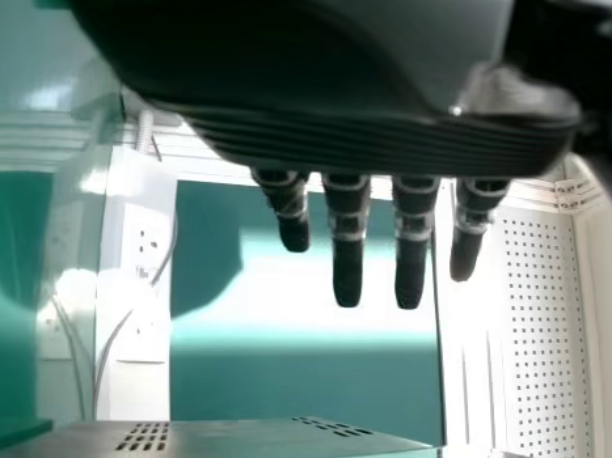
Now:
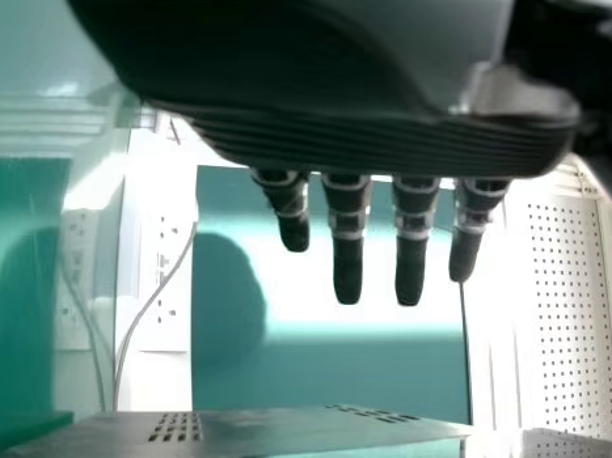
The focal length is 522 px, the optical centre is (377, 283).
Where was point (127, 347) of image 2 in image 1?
[107, 357]
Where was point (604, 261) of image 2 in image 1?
[580, 275]
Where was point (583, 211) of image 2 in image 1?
[560, 226]
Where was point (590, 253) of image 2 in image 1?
[566, 267]
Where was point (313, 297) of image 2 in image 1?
[295, 308]
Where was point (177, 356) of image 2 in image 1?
[155, 366]
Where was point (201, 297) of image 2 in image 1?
[180, 310]
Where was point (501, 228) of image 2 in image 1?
hidden
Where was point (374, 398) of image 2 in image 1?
[349, 410]
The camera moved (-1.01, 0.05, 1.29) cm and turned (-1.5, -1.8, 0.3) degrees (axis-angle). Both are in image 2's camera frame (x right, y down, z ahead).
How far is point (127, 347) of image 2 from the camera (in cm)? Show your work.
In image 1: (107, 357)
Lens distortion: too large to triangulate
Estimated depth ≈ 43.4 cm
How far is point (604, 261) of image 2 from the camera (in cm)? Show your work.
In image 1: (580, 275)
Lens distortion: too large to triangulate
Estimated depth ≈ 81.2 cm
